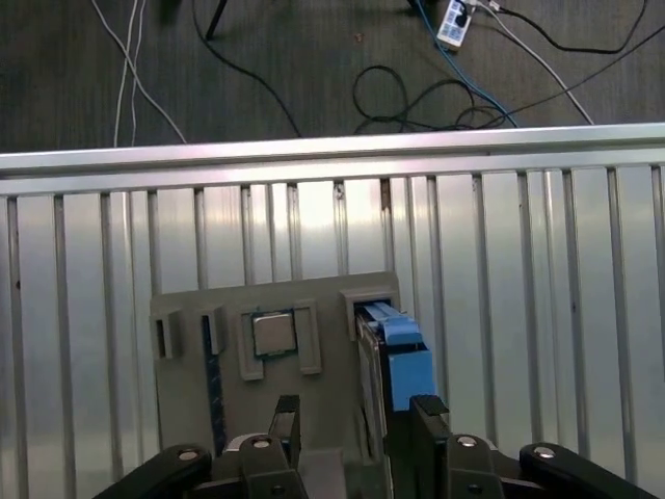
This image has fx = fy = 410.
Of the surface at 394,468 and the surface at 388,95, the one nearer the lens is the surface at 394,468.
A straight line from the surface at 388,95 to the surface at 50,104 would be 99 centimeters long.
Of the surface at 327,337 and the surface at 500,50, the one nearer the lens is the surface at 327,337.
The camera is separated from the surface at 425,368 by 19 centimeters.
